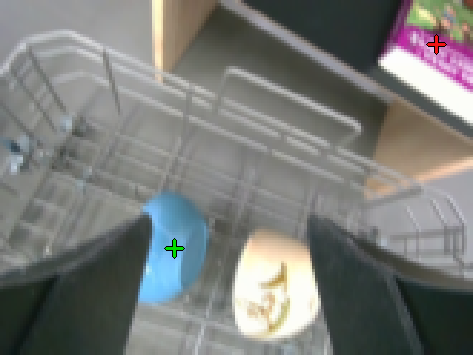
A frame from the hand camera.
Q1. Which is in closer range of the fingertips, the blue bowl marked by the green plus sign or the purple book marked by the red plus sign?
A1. The blue bowl

